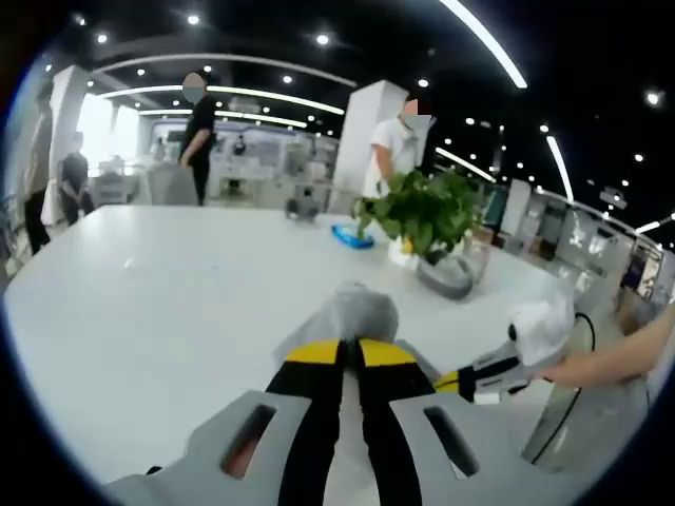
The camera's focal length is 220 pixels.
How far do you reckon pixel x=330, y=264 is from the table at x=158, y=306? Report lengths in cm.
Approx. 44.5 centimeters
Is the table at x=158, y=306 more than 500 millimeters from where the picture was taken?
No
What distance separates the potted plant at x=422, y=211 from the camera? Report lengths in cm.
Approx. 57.6 centimeters
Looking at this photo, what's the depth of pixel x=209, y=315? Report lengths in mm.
Approx. 307 millimeters
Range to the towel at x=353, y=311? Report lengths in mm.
Approx. 130 millimeters
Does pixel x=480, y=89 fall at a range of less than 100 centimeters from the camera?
No
